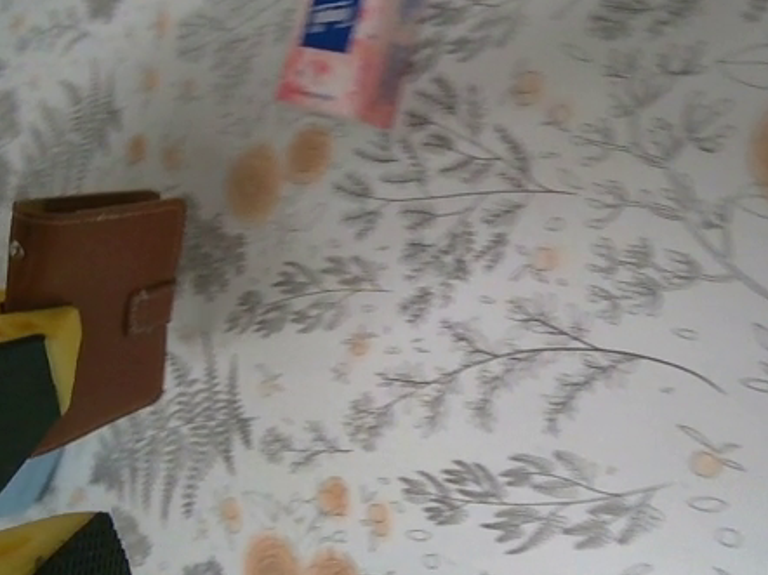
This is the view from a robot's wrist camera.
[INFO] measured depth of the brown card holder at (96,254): 261 mm
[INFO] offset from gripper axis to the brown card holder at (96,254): Left: 134 mm, down: 30 mm
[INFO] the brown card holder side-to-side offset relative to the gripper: Left: 134 mm
